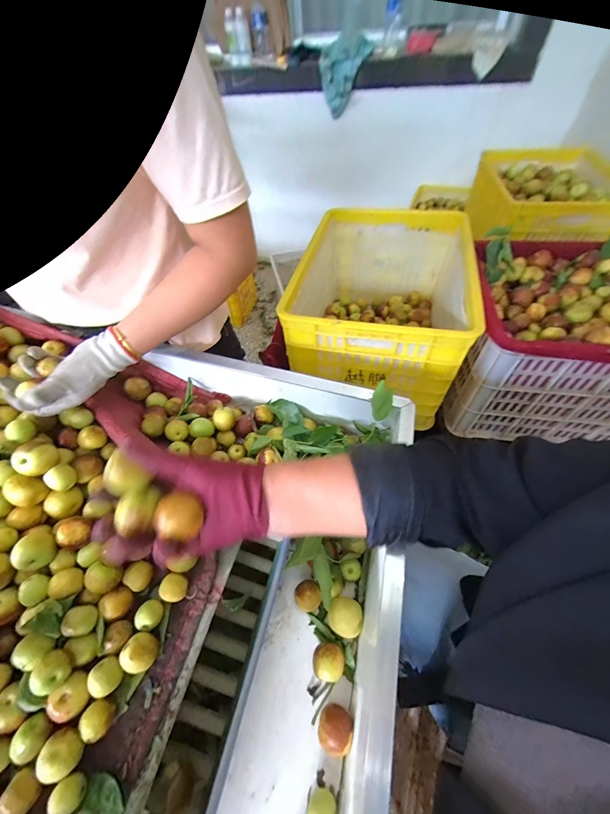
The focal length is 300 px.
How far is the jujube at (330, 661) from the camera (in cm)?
33.8
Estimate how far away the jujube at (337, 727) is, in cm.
30.8
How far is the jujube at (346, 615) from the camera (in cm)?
35.7
